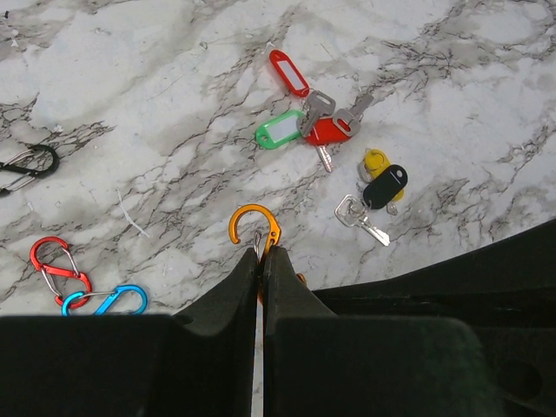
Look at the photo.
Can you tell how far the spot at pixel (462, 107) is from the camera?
33.0 cm
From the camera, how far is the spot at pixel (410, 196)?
29.6 cm
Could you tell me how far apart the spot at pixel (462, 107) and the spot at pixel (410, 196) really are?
11.6 cm
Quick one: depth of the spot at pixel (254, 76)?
28.9 cm
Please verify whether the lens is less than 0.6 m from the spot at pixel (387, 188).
Yes
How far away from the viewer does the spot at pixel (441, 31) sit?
34.6 cm
